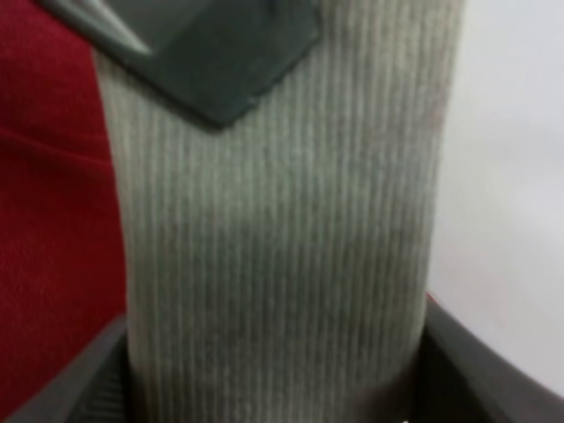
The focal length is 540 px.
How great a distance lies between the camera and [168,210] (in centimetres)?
8.5

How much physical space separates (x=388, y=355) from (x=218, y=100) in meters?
0.053

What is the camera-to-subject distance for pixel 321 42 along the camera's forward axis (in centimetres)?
7.9

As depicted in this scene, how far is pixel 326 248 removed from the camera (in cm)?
8.9

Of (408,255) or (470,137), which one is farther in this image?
(470,137)

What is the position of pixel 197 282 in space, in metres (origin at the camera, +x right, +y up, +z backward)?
(-0.015, -0.010, -0.089)

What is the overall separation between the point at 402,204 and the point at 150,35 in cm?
4.5

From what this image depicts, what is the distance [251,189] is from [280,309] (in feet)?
0.071

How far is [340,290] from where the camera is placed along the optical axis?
92mm

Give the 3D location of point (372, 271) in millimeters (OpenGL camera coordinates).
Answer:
(14, -8, -91)

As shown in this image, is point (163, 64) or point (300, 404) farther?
point (300, 404)

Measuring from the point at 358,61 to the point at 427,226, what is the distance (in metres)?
0.030

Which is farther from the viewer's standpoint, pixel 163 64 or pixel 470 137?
pixel 470 137

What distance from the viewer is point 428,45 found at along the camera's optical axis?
80 mm

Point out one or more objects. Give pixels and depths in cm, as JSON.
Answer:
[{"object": "eraser", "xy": [282, 248], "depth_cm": 8.8}]

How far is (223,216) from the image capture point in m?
0.086

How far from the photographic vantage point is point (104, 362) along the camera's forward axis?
0.090 meters

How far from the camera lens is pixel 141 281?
0.091 meters
